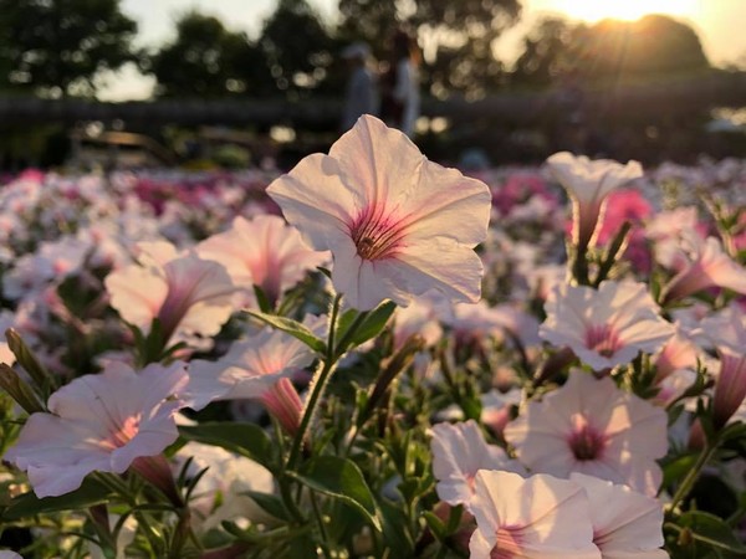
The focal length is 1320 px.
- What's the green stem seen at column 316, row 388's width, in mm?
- approximately 3 millimeters
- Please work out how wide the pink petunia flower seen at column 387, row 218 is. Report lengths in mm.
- approximately 59 millimeters
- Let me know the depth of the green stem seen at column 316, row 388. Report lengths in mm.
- approximately 388 millimeters
